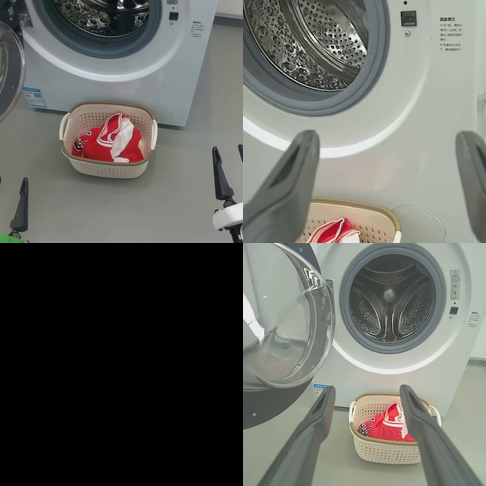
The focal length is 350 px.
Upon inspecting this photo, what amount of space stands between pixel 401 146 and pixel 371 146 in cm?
5.2

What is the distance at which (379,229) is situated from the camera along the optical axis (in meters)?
0.622

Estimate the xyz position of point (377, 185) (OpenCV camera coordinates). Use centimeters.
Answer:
(2.1, 11.3, 62.0)

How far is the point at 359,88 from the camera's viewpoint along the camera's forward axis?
0.558m

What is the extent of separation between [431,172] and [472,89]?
15.9cm

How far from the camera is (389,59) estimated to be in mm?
525

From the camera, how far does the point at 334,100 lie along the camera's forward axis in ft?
1.929

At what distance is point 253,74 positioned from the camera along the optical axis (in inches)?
25.25

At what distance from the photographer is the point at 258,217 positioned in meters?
0.079

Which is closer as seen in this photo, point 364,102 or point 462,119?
point 462,119

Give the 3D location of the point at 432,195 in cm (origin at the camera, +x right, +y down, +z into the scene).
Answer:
(11.3, 12.5, 59.0)

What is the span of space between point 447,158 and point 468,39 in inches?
7.37

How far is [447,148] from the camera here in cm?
53.5

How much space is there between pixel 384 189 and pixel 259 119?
27.3 cm

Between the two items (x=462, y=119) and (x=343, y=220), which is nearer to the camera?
(x=462, y=119)

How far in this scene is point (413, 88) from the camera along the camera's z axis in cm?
52.7

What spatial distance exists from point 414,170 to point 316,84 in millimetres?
250

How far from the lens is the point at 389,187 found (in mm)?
612

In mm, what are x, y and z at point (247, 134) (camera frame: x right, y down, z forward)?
(-230, 25, 676)
